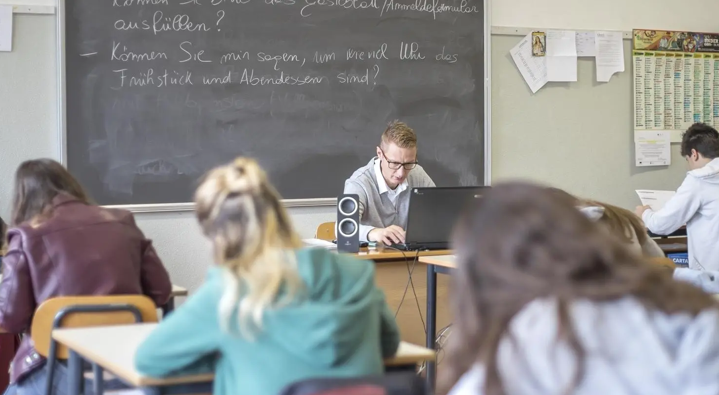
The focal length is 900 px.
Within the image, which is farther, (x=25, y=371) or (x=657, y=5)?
(x=657, y=5)

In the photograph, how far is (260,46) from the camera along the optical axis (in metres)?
5.23

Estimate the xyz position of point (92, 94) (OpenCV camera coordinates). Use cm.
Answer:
(-143, -55, 488)

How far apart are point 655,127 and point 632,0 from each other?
0.90 m

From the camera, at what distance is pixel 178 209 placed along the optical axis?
513 cm

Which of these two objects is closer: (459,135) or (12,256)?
(12,256)

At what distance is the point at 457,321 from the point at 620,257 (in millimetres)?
224

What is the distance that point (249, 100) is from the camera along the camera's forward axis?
17.1 feet

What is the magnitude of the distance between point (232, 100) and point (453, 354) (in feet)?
13.5

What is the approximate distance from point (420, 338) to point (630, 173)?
8.50 feet

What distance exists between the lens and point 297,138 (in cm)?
534

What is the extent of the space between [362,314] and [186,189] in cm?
339

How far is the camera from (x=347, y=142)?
546 centimetres

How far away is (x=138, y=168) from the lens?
502cm

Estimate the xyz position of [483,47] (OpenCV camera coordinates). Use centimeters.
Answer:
(79, -96, 574)

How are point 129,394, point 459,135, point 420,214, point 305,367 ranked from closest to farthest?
point 305,367 → point 129,394 → point 420,214 → point 459,135

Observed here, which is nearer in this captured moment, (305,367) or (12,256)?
(305,367)

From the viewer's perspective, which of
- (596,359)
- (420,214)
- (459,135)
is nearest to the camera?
(596,359)

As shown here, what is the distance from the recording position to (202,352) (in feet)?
6.37

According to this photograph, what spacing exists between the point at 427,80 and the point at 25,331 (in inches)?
128

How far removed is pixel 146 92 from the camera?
197 inches

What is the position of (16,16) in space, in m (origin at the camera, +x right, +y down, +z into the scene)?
(-1.79, -0.95, 4.74)

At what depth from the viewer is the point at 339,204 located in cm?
411
